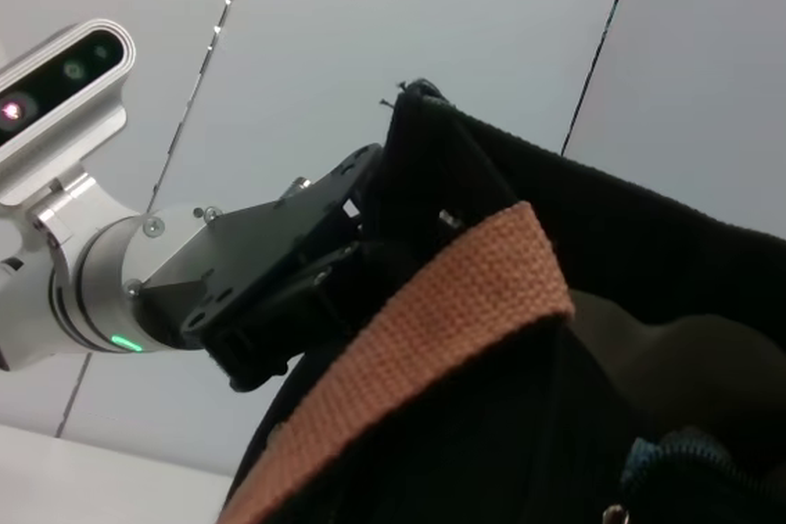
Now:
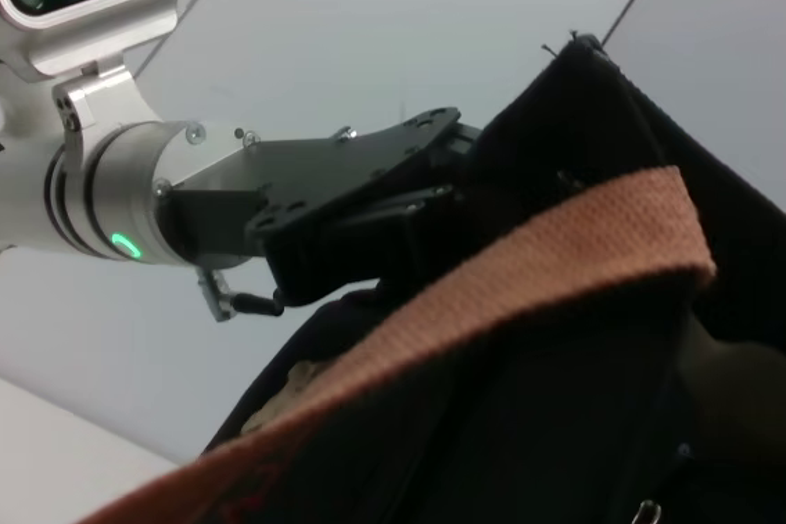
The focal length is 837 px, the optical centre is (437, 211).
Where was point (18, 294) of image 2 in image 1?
[126, 367]
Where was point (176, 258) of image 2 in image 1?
[168, 347]
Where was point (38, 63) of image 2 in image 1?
[1, 197]
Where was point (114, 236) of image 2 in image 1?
[113, 337]
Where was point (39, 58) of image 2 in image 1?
[1, 193]
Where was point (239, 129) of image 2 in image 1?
[197, 209]
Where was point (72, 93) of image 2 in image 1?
[42, 215]
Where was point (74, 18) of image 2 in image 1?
[16, 150]
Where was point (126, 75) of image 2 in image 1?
[91, 181]
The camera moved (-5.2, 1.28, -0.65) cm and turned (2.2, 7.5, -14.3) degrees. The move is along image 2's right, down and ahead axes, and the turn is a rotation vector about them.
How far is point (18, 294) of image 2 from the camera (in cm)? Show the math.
In image 1: (126, 367)
Lens distortion: small
Corrected for the turn = (126, 367) rotated by (-2.2, -7.5, 14.3) degrees = (-43, 309)
Parallax in x = -43 − 18 = -61 px
Pixels from centre = -43 − 437 = -480 px
Depth = (focal length × move right − pixels from centre × move ahead) / parallax = (837 × (-5.2) − (-480) × (-0.65)) / (-61) = (-4352.4 − 312) / (-61) = -4664.4 / (-61) = 76.5 cm
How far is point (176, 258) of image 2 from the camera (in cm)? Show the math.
In image 1: (168, 347)
Lens distortion: small
Corrected for the turn = (168, 347) rotated by (-2.2, -7.5, 14.3) degrees = (9, 299)
Parallax in x = 9 − 176 = -167 px
Pixels from centre = 9 − 437 = -428 px
Depth = (focal length × move right − pixels from centre × move ahead) / parallax = (837 × (-5.2) − (-428) × (-0.65)) / (-167) = (-4352.4 − 278.2) / (-167) = -4630.6 / (-167) = 27.7 cm
